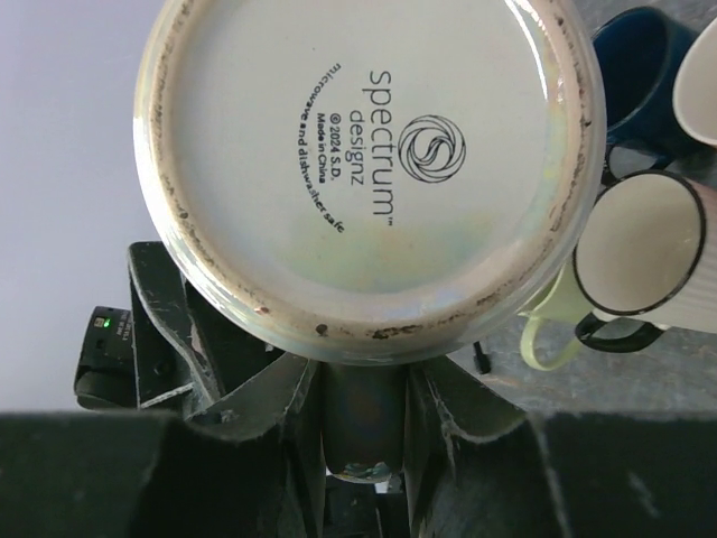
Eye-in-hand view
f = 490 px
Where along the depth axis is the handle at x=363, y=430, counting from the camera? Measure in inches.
4.2 inches
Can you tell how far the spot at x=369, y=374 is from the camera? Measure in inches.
4.1 inches
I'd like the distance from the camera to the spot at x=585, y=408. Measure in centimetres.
40.5 centimetres
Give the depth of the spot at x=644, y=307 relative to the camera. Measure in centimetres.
27.6 centimetres
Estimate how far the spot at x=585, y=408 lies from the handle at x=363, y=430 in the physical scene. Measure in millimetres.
364 millimetres
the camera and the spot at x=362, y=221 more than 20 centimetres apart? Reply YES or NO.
NO
